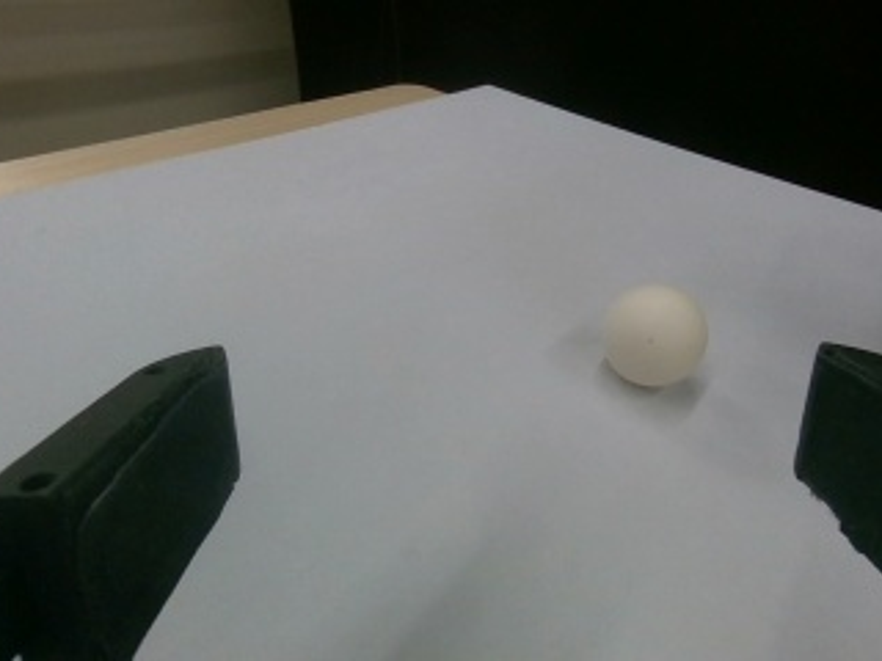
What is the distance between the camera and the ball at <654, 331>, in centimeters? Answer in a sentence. From the viewpoint of this photo, the ball at <654, 331> is 21.9 cm away.
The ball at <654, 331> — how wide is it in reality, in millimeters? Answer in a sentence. Width-wise, the ball at <654, 331> comes in at 37 mm.
